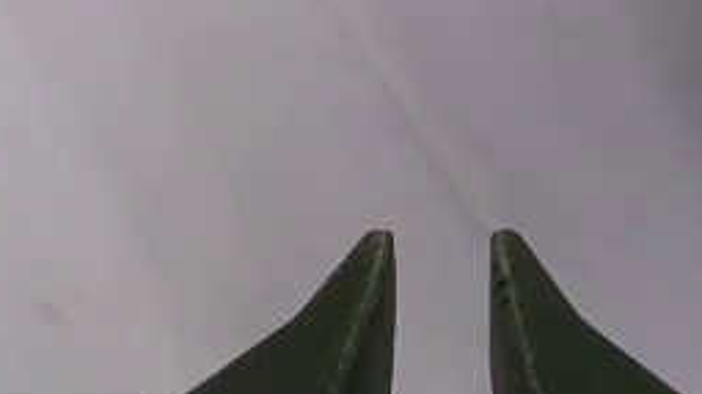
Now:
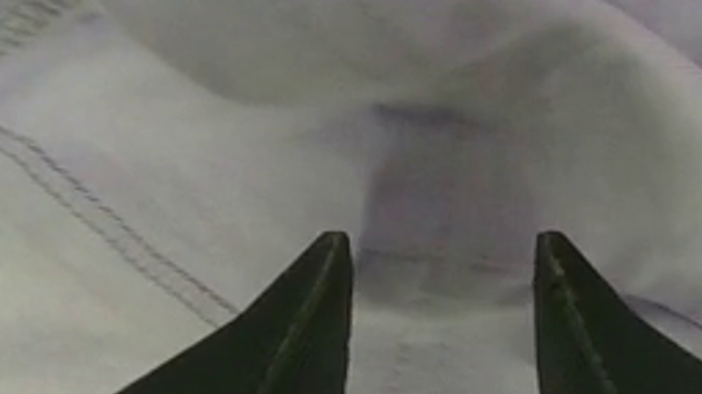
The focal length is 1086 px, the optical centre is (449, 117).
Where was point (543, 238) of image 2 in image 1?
on the gripper
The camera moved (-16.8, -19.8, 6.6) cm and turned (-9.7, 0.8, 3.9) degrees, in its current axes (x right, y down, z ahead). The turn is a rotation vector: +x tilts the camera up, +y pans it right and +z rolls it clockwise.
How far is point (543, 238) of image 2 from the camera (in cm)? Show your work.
Same point in image 1: it moves with the camera, so can't triangulate
Depth by eye ≈ 14.7 cm
